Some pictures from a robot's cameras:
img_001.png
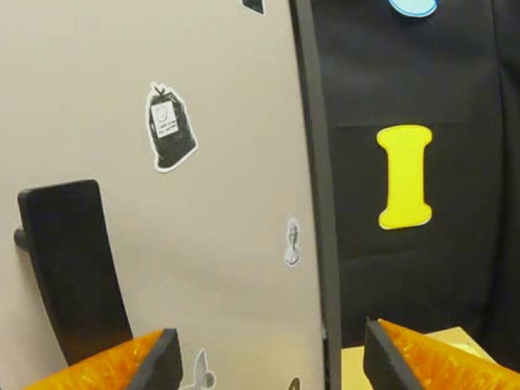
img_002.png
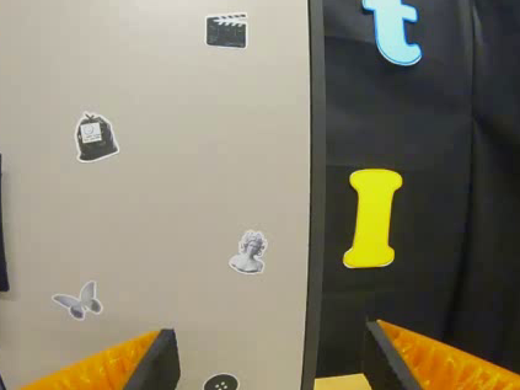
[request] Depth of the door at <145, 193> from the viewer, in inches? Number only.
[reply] 12.7
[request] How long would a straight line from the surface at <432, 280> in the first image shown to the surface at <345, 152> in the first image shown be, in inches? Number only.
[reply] 18.3
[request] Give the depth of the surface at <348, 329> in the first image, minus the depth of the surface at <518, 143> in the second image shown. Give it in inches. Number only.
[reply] 6.4
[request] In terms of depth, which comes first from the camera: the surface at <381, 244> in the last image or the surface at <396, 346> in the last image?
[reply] surface at <396, 346> in the last image
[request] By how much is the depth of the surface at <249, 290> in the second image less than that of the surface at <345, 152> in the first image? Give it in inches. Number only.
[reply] 20.2
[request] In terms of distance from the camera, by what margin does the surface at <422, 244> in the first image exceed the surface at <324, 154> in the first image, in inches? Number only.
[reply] 22.8
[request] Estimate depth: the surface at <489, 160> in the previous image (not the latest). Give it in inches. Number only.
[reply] 35.5
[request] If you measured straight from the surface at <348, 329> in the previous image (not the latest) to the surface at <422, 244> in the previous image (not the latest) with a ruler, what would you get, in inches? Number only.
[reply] 12.4
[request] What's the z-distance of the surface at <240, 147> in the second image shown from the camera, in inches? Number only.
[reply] 13.6
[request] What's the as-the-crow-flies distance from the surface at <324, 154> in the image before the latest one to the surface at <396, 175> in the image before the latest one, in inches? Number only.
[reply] 23.5
